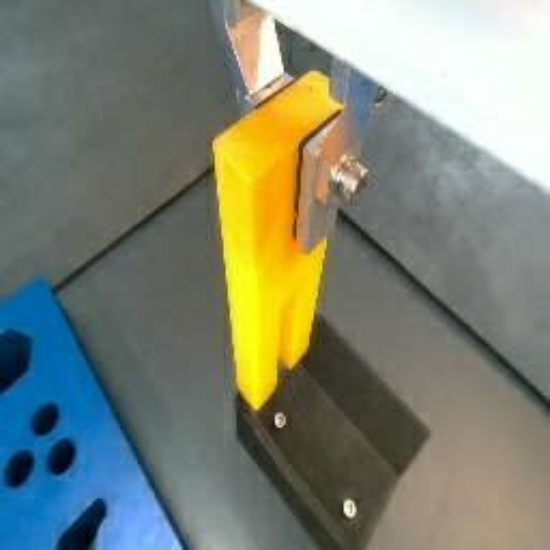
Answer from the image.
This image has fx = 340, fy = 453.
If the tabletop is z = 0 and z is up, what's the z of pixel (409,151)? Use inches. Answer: around 2.6 inches
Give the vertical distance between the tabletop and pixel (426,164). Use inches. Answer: around 2.7 inches
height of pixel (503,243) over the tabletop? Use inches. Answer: around 2.3 inches
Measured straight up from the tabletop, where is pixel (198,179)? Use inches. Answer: around 0.0 inches
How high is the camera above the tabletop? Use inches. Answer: around 11.9 inches
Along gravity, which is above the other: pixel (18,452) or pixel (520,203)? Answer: pixel (520,203)
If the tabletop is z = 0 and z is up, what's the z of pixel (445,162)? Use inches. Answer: around 3.0 inches
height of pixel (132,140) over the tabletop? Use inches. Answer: around 2.1 inches
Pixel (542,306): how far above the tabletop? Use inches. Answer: around 1.8 inches
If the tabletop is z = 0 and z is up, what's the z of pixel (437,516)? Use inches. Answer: around 0.0 inches
